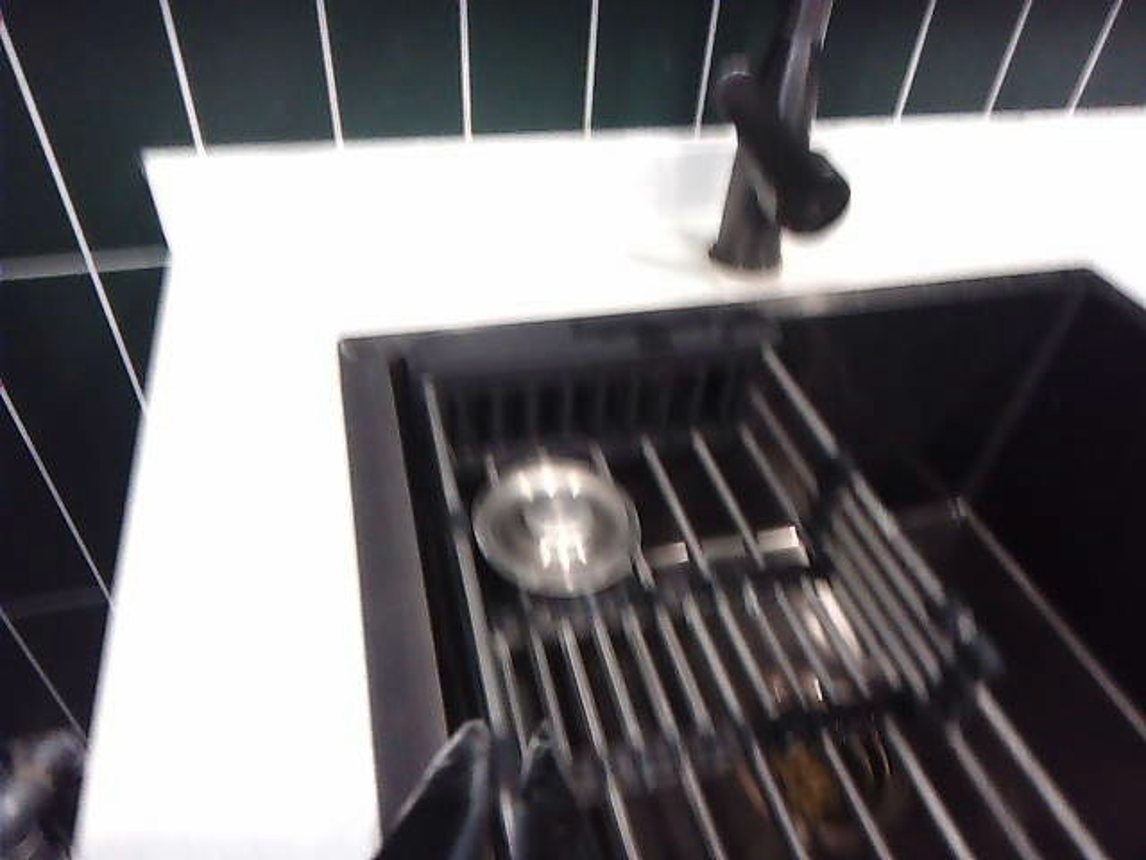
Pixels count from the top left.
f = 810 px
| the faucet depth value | 41 cm |
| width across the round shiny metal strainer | 9 cm |
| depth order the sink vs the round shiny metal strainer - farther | the round shiny metal strainer |
